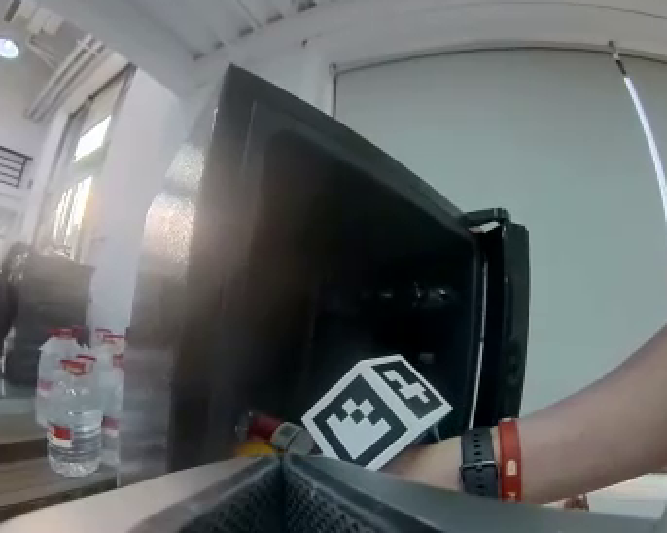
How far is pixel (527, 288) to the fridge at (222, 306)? 40.1cm
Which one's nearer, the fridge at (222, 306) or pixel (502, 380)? the fridge at (222, 306)
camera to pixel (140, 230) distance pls 215.6cm
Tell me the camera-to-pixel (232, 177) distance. 17.5cm
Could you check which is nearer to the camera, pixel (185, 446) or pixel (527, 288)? pixel (185, 446)
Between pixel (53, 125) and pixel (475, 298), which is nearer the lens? pixel (475, 298)
